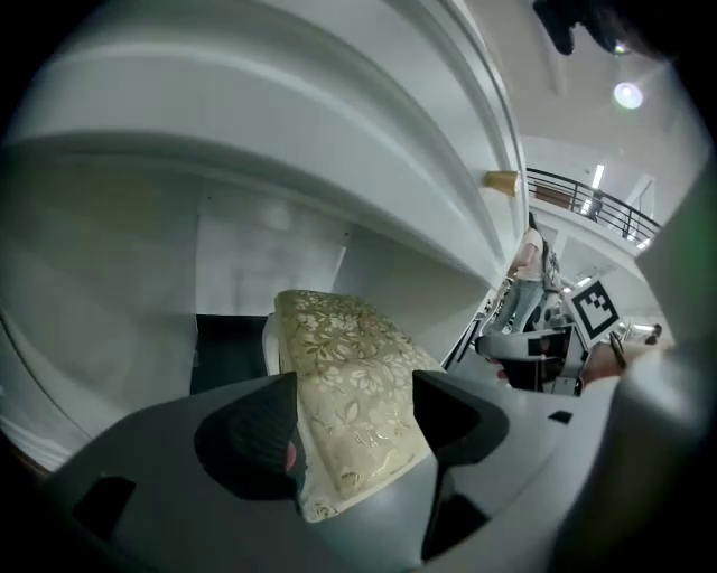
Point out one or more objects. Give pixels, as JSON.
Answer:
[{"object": "stool", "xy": [348, 382]}]

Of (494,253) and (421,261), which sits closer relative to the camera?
(494,253)

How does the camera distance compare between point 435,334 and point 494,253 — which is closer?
point 494,253

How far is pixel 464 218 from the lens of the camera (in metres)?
0.105

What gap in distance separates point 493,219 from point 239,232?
2.166 ft

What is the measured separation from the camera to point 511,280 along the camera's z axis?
4.697ft

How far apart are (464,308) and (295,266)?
618 mm

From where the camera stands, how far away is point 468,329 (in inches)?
45.52

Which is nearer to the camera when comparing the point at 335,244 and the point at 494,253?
the point at 494,253

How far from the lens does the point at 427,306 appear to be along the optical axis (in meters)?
0.444

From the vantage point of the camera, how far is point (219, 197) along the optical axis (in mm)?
404

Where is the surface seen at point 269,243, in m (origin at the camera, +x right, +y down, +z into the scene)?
(-0.323, -0.168, 0.575)

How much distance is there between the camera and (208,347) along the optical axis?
0.530 metres

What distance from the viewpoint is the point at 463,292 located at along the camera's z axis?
36.8 cm

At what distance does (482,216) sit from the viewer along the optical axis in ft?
0.393

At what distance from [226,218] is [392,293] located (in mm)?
603

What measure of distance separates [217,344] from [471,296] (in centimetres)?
88.6

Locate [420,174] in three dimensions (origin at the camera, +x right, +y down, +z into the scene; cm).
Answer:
(3.0, -5.4, 6.8)
